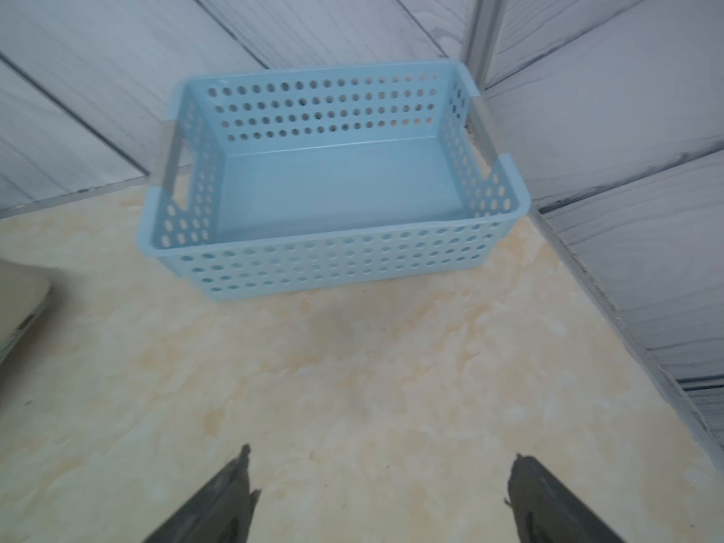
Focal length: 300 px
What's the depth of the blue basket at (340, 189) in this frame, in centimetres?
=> 33.5 centimetres
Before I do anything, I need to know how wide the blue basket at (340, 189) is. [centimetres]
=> 20.5 centimetres
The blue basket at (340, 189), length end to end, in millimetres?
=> 290 millimetres
